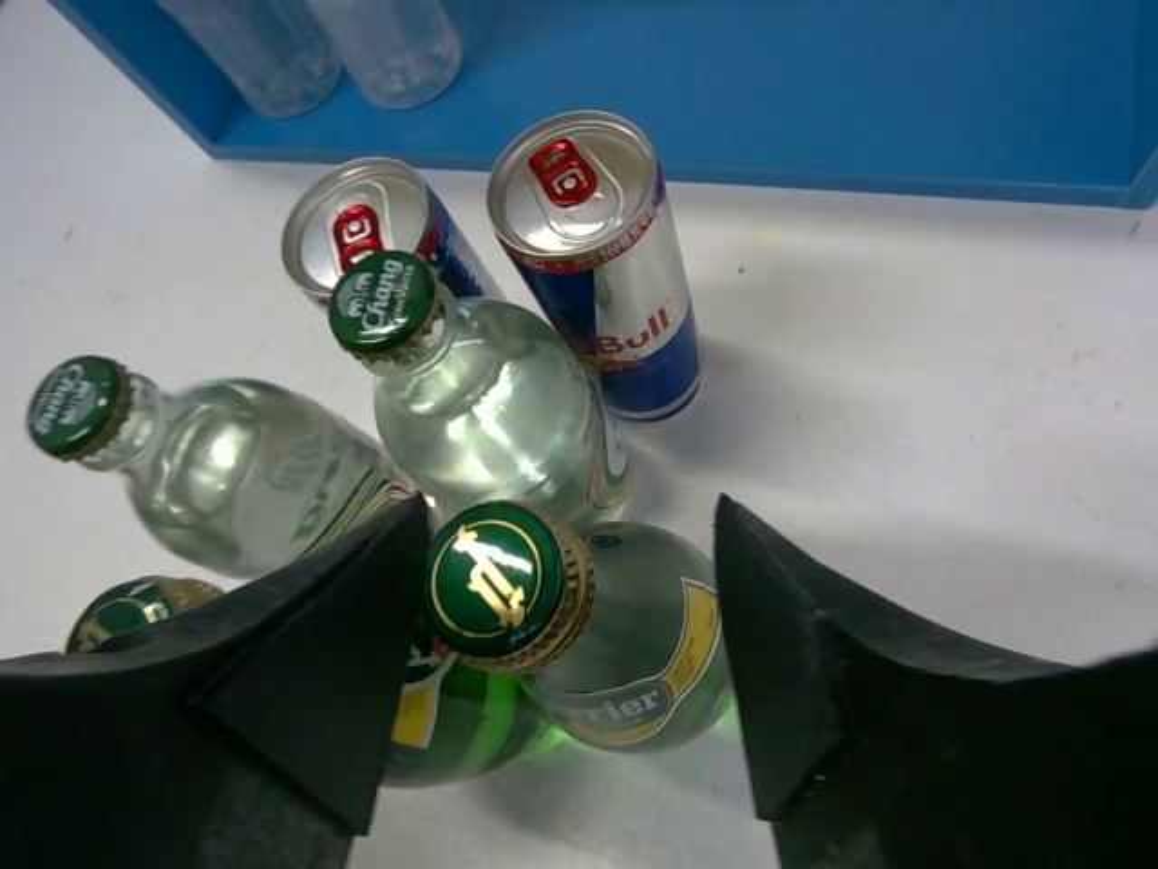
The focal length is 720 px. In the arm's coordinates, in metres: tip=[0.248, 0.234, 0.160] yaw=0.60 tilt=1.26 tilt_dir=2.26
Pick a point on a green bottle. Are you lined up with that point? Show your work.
Green bottle: pixel (532, 614)
Going straight down, the gripper lands at: (568, 518)
Gap right in the image ≈ 0.002 m
Gap up in the image ≈ -0.022 m
Image right, in the arm's axes = (cos(yaw), sin(yaw)) = (cos(0.60), sin(0.60)) = (0.825, 0.565)
Image up, in the arm's axes = (-sin(yaw), cos(yaw)) = (-0.565, 0.825)
Move = gap right * image right + gap up * image up = 0.002 * (0.825, 0.565) + (-0.022) * (-0.565, 0.825) = (0.014, -0.017) m
New position = tip + move = (0.248, 0.234) + (0.014, -0.017) = (0.262, 0.217) m
Distance to move = sqrt(0.014^2 + (-0.017)^2) = 0.022 m
Lined up (within 0.02 m)? 0.022 >= 0.02, so no
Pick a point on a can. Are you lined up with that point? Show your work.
Can: pixel (576, 194)
Going straight down, the gripper lands at: (568, 518)
Gap right in the image ≈ -0.004 m
Gap up in the image ≈ 0.100 m
Image right, in the arm's axes = (cos(yaw), sin(yaw)) = (cos(0.60), sin(0.60)) = (0.825, 0.565)
Image up, in the arm's axes = (-sin(yaw), cos(yaw)) = (-0.565, 0.825)
Move = gap right * image right + gap up * image up = -0.004 * (0.825, 0.565) + 0.100 * (-0.565, 0.825) = (-0.060, 0.080) m
New position = tip + move = (0.248, 0.234) + (-0.060, 0.080) = (0.188, 0.314) m
Distance to move = sqrt((-0.060)^2 + 0.080^2) = 0.100 m
Lined up (within 0.02 m)? 0.100 >= 0.02, so no
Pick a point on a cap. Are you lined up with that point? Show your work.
Cap: pixel (78, 408)
Going straight down, the gripper lands at: (568, 518)
Gap right in the image ≈ -0.121 m
Gap up in the image ≈ 0.032 m
Image right, in the arm's axes = (cos(yaw), sin(yaw)) = (cos(0.60), sin(0.60)) = (0.825, 0.565)
Image up, in the arm's axes = (-sin(yaw), cos(yaw)) = (-0.565, 0.825)
Move = gap right * image right + gap up * image up = -0.121 * (0.825, 0.565) + 0.032 * (-0.565, 0.825) = (-0.118, -0.042) m
New position = tip + move = (0.248, 0.234) + (-0.118, -0.042) = (0.130, 0.192) m
Distance to move = sqrt((-0.118)^2 + (-0.042)^2) = 0.125 m
Lined up (within 0.02 m)? 0.125 >= 0.02, so no
